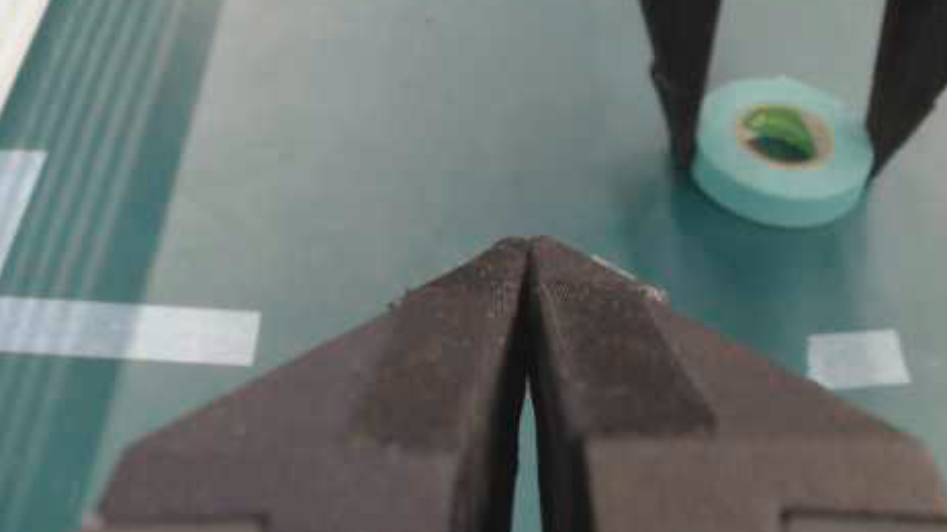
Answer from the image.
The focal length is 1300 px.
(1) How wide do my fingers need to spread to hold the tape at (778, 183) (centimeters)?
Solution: 5.0 centimeters
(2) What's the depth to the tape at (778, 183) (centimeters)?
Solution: 36.6 centimeters
